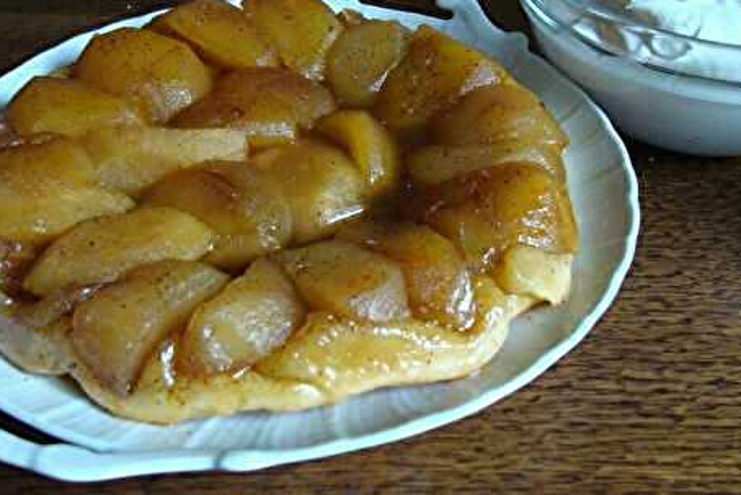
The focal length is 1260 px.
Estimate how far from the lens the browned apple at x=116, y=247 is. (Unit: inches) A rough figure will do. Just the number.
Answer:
18
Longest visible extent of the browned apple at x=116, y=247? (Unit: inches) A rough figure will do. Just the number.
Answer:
3
